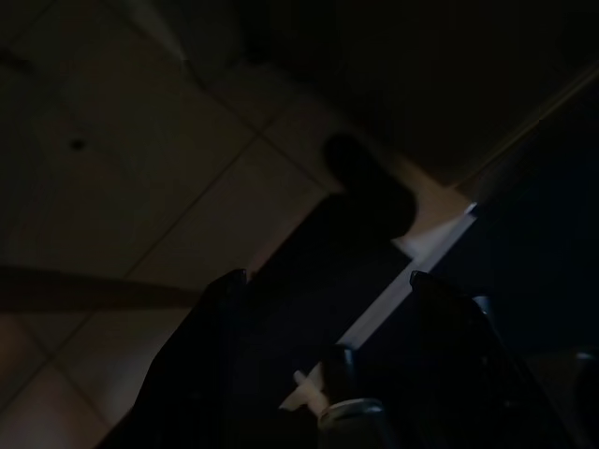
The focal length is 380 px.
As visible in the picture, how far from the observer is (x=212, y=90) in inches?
24.70

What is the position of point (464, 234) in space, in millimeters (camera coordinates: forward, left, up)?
(546, -232, -15)

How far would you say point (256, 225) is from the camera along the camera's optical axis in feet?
1.928

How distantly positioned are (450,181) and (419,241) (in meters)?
0.095

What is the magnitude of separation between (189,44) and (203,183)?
0.663 ft

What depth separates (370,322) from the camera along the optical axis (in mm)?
544

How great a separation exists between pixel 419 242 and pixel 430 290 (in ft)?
1.564

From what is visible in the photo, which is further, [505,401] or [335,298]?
[335,298]

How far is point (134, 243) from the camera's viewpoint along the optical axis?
0.603 m

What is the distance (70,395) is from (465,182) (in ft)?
2.142

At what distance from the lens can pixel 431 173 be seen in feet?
1.804

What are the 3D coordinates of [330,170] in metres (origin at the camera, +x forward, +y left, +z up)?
(0.585, -0.043, 0.081)

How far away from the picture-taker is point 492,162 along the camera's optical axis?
411mm

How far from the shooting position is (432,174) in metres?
0.550

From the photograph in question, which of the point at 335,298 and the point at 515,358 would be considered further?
the point at 335,298

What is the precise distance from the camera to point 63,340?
1.941ft

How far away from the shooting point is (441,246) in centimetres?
54.8

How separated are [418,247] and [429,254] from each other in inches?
0.70

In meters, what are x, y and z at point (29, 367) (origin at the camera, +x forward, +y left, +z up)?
(0.592, 0.424, -0.222)

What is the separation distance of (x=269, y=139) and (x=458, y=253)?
0.331m

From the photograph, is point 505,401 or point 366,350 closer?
point 505,401
